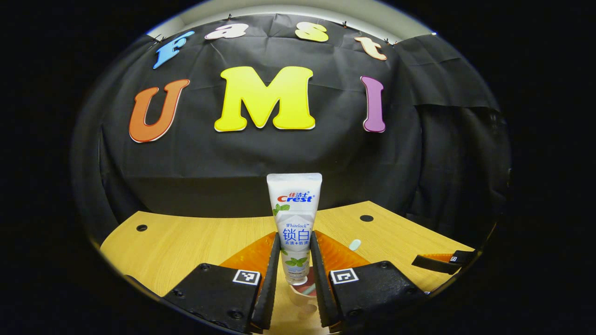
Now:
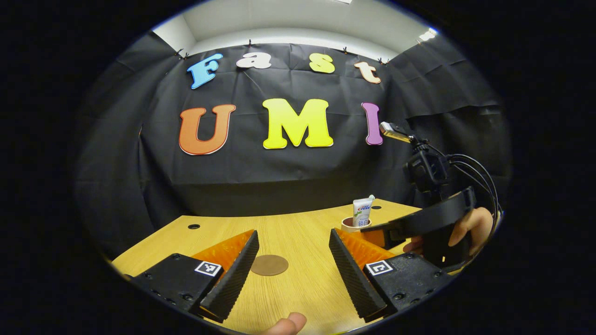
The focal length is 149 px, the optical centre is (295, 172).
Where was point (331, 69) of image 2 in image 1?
[324, 38]
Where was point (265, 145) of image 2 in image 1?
[217, 126]
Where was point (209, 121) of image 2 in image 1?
[158, 101]
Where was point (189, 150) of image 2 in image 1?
[136, 136]
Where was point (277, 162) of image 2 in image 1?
[232, 150]
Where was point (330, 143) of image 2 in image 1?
[311, 125]
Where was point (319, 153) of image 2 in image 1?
[294, 139]
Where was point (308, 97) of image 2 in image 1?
[286, 65]
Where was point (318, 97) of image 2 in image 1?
[300, 64]
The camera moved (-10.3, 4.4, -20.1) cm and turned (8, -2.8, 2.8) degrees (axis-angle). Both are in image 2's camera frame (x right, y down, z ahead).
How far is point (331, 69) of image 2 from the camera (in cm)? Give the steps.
In image 1: (324, 38)
Lens distortion: too large to triangulate
Depth by eye ~ 75.6 cm
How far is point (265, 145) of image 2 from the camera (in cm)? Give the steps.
In image 1: (217, 126)
Lens distortion: too large to triangulate
Depth by eye ~ 63.7 cm
